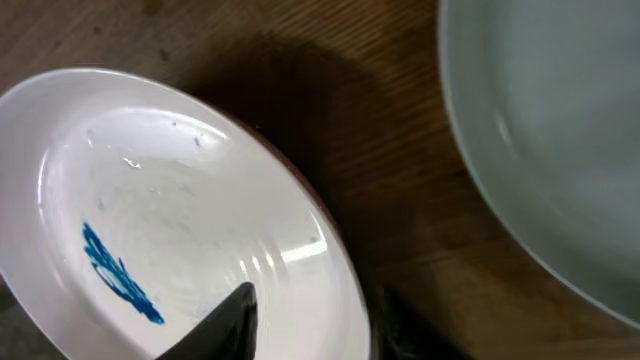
how much farther is the surface at (36, 345) compared to the plain pale plate @ (560, 130)
Reply in plain English.
Answer:
Compared with the plain pale plate @ (560, 130), the surface at (36, 345) is farther from the lens by 14.3 centimetres.
Estimate how far from the lens the surface at (338, 145) is. Reply in plain English.
Answer:
From the lens, the surface at (338, 145) is about 12.9 centimetres away.
Judging from the image, how far is the plain pale plate @ (560, 130) from the surface at (380, 215)? Reply in plain English.
Answer:
The Euclidean distance from the plain pale plate @ (560, 130) to the surface at (380, 215) measures 6.6 centimetres.
What's the range from the camera to the surface at (380, 215)? Reply in plain English.
Answer:
Along the camera's viewing axis, the surface at (380, 215) is 13.0 centimetres out.
Guess how far the surface at (557, 19) is from the lens. Reply in plain English.
Answer:
The image puts the surface at (557, 19) at a depth of 9.7 centimetres.
How far does the camera sit from the surface at (569, 331)? Reply in plain English.
Answer:
By my estimate, the surface at (569, 331) is 11.6 centimetres from the camera.
